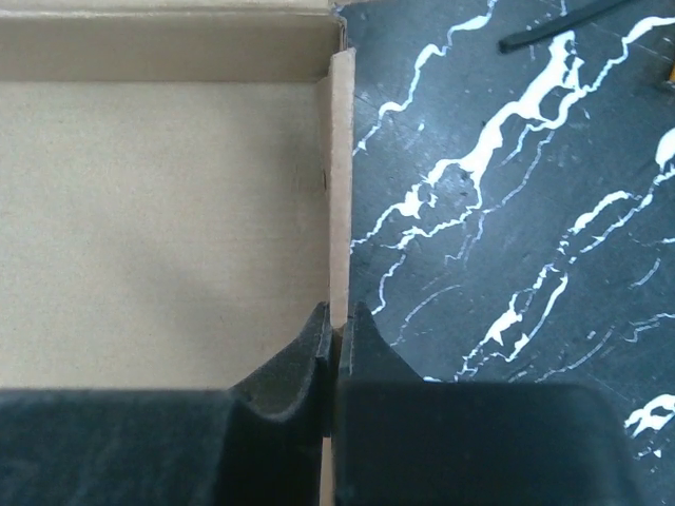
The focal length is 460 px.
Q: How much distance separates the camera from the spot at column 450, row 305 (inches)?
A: About 7 in.
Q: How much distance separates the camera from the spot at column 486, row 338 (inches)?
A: About 7 in.
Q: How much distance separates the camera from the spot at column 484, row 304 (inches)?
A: About 7 in.
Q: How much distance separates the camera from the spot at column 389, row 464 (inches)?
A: About 1 in.
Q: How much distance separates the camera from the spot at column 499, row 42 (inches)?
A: About 6 in.
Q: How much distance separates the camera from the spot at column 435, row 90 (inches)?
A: About 6 in.
